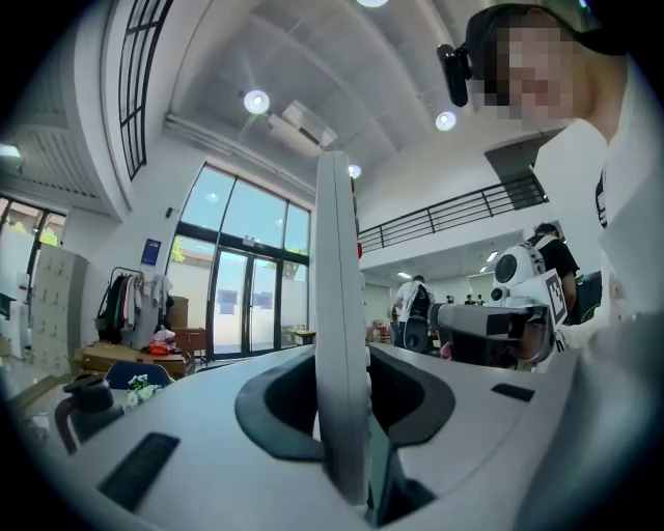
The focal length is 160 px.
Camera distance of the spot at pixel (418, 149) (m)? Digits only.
4.35

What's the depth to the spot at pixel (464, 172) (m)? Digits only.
3.36

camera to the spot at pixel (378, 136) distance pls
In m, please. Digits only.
4.23

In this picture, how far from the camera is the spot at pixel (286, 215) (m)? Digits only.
4.78

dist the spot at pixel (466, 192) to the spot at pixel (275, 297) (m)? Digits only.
5.88

